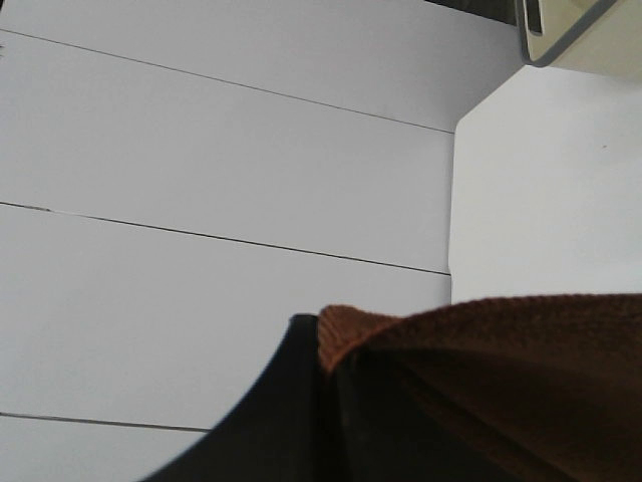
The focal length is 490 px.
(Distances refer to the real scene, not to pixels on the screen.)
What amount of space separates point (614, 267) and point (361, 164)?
626 mm

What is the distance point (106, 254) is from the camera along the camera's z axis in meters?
1.01

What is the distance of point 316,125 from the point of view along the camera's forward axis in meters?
1.23

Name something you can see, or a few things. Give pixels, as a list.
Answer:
- towel [502, 372]

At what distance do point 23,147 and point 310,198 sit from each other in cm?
61.5

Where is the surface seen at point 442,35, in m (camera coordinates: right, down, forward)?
(0.353, -0.523, 1.420)

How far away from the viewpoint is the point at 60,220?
3.316 feet

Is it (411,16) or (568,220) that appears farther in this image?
(411,16)

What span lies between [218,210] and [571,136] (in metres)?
0.72

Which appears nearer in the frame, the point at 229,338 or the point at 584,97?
the point at 584,97

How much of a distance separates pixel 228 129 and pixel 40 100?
39.7 centimetres

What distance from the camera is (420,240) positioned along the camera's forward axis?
1.23 m

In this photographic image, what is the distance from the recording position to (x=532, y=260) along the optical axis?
0.94 m

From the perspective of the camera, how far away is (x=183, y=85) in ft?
3.84

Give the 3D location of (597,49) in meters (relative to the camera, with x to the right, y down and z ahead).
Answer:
(0.351, -0.213, 0.630)

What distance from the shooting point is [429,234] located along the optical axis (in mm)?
1236

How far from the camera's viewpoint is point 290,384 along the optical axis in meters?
0.08
